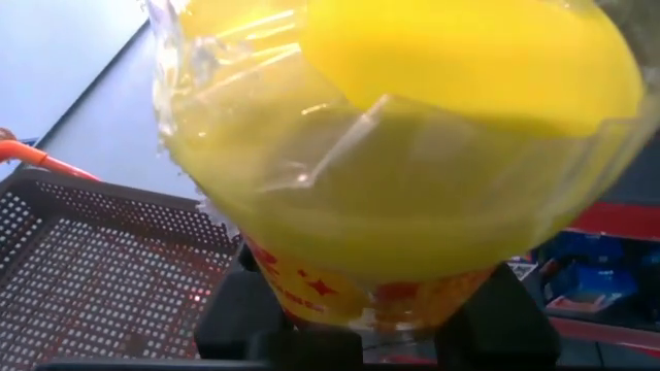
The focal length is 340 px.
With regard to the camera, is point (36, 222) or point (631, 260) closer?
point (36, 222)

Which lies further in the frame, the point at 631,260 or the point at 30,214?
the point at 631,260

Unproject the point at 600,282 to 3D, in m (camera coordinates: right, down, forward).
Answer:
(0.559, 0.193, 0.686)

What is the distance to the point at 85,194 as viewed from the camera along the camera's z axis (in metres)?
0.472

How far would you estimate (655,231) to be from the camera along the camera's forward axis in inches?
14.90

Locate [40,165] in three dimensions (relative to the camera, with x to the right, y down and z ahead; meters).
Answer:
(-0.426, -0.035, 0.488)

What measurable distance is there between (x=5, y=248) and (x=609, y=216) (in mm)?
783

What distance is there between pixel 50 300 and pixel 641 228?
744mm

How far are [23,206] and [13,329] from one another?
0.170m

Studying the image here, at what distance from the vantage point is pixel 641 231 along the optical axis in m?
0.382

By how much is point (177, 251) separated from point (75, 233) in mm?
164

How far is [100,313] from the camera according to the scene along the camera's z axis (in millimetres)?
437

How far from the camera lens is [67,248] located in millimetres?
487

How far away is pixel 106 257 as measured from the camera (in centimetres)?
48.1

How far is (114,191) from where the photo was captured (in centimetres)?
46.5

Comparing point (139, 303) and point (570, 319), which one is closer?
point (139, 303)

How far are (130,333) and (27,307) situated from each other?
15.0 cm

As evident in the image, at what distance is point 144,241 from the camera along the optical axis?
49.5cm

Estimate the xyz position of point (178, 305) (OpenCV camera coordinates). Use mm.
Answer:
(-201, 155, 445)

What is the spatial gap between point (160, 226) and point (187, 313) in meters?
0.131

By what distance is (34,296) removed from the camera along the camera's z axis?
44.8 cm
